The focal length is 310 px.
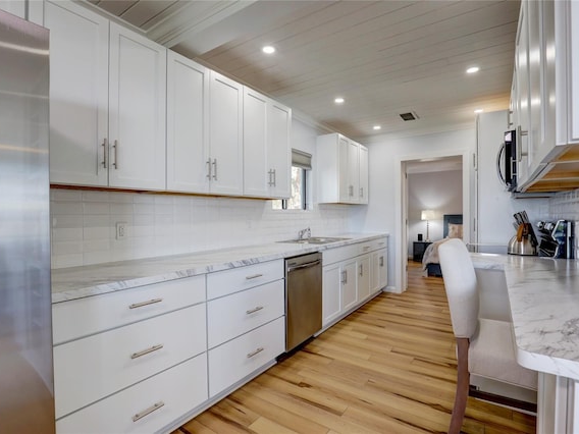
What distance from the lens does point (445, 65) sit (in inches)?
104

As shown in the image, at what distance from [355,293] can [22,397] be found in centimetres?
324

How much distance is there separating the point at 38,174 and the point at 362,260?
351 centimetres

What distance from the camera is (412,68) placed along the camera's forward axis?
2687mm

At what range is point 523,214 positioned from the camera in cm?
260

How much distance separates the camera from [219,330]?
1.96m

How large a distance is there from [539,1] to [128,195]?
2280mm

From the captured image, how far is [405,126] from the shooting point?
4.41m

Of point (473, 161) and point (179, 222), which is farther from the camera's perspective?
point (473, 161)

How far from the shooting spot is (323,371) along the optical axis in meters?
2.41

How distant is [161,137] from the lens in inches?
78.2

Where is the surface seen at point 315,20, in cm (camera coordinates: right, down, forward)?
(17, -130, 202)

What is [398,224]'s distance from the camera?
477 centimetres

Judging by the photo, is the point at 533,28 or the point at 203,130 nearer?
the point at 533,28

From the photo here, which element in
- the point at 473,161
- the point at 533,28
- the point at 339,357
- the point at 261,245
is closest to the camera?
the point at 533,28

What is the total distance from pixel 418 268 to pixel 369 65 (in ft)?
17.7

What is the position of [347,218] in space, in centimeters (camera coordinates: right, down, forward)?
(97, 3, 509)

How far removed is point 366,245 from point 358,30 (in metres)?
2.62

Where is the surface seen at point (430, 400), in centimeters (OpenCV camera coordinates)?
(93, 121, 199)

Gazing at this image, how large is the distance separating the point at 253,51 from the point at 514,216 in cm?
272

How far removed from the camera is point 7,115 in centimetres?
93

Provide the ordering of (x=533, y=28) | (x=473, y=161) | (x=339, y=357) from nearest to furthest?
1. (x=533, y=28)
2. (x=339, y=357)
3. (x=473, y=161)

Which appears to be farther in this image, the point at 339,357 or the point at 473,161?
the point at 473,161
